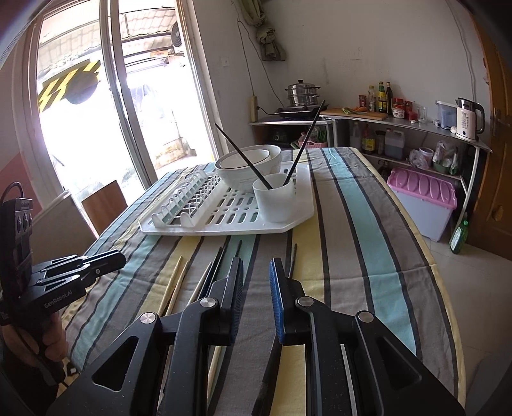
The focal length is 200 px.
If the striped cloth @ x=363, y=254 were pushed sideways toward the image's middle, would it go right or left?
left
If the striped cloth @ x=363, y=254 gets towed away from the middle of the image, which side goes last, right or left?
left
